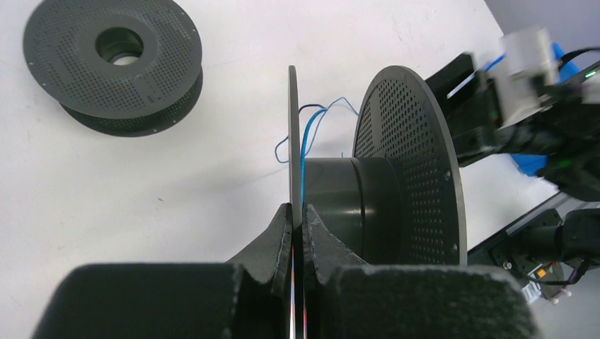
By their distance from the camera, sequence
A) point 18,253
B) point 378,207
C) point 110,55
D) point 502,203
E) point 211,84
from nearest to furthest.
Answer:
point 378,207 → point 18,253 → point 110,55 → point 211,84 → point 502,203

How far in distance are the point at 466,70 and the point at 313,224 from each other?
264mm

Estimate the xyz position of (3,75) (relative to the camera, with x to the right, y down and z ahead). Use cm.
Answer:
(-39.4, -12.8, 39.7)

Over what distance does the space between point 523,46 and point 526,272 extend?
48.4 centimetres

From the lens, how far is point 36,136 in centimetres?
39.0

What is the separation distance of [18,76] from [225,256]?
364mm

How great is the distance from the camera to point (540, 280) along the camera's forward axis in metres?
0.561

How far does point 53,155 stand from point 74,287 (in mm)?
468

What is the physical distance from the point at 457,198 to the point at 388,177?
5.6 cm

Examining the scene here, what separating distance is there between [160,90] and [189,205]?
156 mm

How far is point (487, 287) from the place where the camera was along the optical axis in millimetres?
32

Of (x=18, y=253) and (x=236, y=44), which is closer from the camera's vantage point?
(x=18, y=253)

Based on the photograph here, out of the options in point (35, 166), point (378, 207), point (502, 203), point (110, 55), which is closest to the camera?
point (378, 207)

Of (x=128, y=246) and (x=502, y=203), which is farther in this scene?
(x=502, y=203)

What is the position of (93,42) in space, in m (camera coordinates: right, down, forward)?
(-0.260, -0.161, 0.374)

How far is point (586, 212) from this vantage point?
484 mm

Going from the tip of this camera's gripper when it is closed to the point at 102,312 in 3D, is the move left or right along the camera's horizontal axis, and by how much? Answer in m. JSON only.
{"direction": "left", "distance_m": 0.018}

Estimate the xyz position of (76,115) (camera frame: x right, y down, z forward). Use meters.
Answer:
(-0.303, -0.077, 0.404)

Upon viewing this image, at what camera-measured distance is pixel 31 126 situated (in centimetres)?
39.1

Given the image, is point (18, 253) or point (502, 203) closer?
point (18, 253)

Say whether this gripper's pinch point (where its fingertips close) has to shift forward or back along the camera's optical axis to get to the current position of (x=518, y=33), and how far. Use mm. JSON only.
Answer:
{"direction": "forward", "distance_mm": 85}

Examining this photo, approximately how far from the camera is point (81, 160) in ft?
1.304

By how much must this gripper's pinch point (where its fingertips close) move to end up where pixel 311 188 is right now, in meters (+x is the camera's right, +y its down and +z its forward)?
(0.006, -0.009, 0.031)

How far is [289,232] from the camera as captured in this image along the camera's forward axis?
0.102 metres

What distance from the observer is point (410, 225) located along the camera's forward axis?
0.539ft

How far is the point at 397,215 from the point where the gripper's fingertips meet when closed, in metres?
0.061

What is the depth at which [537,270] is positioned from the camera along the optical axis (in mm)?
566
